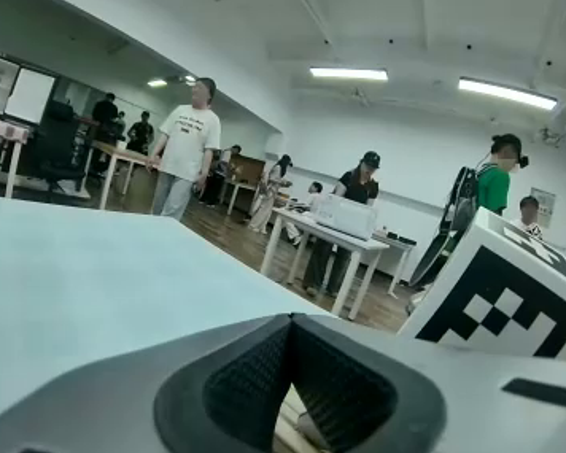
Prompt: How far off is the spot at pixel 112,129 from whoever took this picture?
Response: Around 299.2 centimeters.

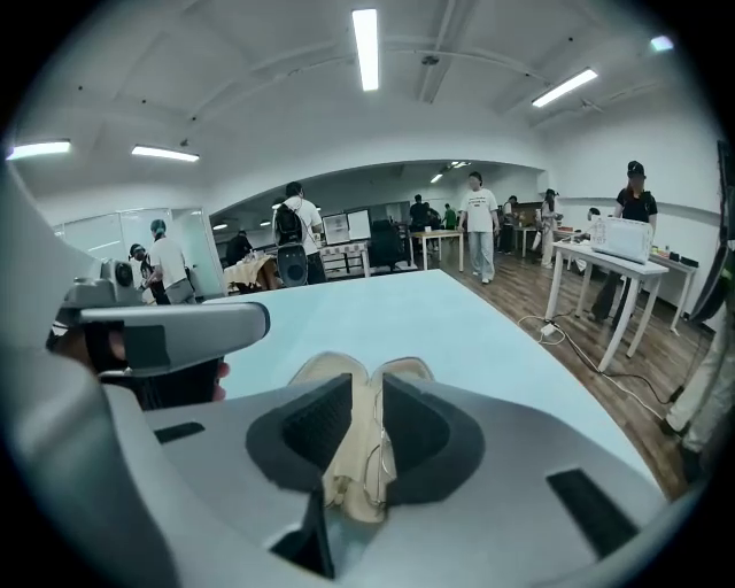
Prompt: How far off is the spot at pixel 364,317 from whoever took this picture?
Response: Around 39.3 centimeters.

